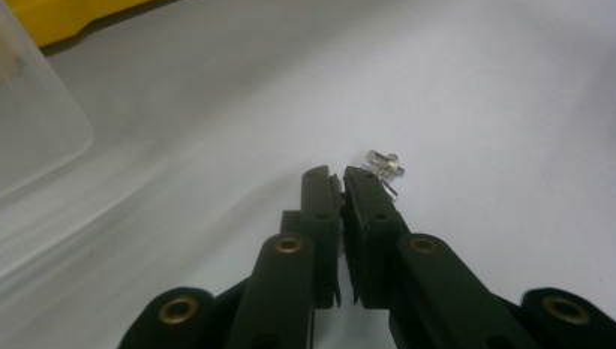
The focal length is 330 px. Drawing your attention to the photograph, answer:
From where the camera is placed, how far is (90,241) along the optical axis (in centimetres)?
9.8

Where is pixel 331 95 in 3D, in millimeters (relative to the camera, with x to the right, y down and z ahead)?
(10, -34, 141)

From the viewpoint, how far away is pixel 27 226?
97mm

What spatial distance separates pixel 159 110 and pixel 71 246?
0.06 m

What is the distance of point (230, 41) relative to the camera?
148mm

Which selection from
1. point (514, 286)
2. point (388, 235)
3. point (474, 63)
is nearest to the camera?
point (388, 235)

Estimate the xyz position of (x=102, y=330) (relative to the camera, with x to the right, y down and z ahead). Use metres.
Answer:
(-0.056, 0.042, 0.087)

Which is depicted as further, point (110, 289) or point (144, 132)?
point (144, 132)

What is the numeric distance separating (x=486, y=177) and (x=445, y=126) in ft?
0.09

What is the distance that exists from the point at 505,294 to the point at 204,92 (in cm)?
13.3

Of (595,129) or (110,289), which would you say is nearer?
(110,289)

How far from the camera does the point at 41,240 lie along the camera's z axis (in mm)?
96

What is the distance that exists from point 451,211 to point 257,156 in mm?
76

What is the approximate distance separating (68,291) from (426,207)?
0.12 meters

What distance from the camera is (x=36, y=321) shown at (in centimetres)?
8.6

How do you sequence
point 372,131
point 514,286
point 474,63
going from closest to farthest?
1. point 514,286
2. point 372,131
3. point 474,63

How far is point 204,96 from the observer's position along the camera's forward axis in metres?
0.13

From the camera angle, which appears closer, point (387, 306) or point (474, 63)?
point (387, 306)

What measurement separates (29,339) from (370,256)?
91mm

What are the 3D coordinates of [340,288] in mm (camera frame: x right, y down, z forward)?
(9, 32, 91)

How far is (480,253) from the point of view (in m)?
0.12

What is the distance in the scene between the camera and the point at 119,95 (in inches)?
4.92

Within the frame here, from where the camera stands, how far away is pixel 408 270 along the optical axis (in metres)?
0.06
